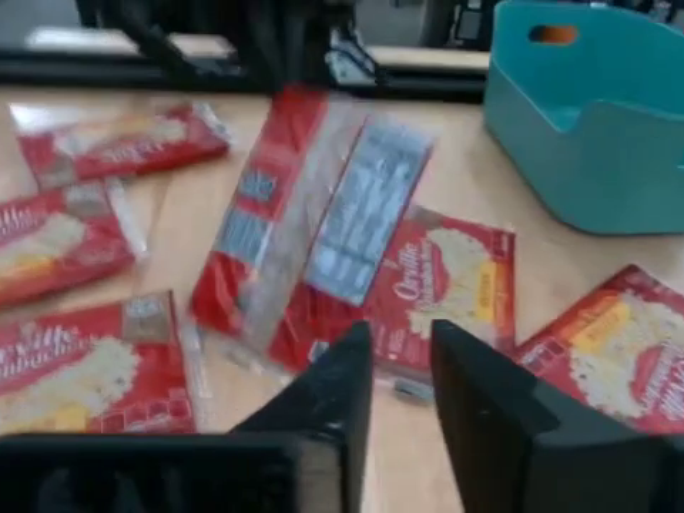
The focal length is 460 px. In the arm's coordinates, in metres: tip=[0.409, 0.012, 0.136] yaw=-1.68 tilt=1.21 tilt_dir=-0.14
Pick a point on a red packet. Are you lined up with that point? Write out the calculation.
Red packet: pixel (647, 361)
Going straight down, the gripper lands: below the image
Offset right in the image ≈ 0.186 m
Offset up in the image ≈ 0.104 m
Image right, in the arm's axes = (cos(yaw), sin(yaw)) = (cos(-1.68), sin(-1.68)) = (-0.109, -0.994)
Image up, in the arm's axes = (-sin(yaw), cos(yaw)) = (0.994, -0.109)
Move = offset right × image right + offset up × image up = 0.186 × (-0.109, -0.994) + 0.104 × (0.994, -0.109) = (0.083, -0.196) m
New position = tip + move = (0.409, 0.012) + (0.083, -0.196) = (0.492, -0.184) m
Distance to move = √(0.083² + (-0.196)²) = 0.213 m
Lined up (within 0.02 m)? 0.213 ≥ 0.02, so no
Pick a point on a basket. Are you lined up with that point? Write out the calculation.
Basket: pixel (639, 123)
Going straight down, the gripper lands: below the image
Offset right in the image ≈ 0.186 m
Offset up in the image ≈ 0.225 m
Image right, in the arm's axes = (cos(yaw), sin(yaw)) = (cos(-1.68), sin(-1.68)) = (-0.109, -0.994)
Image up, in the arm's axes = (-sin(yaw), cos(yaw)) = (0.994, -0.109)
Move = offset right × image right + offset up × image up = 0.186 × (-0.109, -0.994) + 0.225 × (0.994, -0.109) = (0.203, -0.209) m
New position = tip + move = (0.409, 0.012) + (0.203, -0.209) = (0.612, -0.197) m
Distance to move = √(0.203² + (-0.209)²) = 0.291 m
Lined up (within 0.02 m)? 0.291 ≥ 0.02, so no
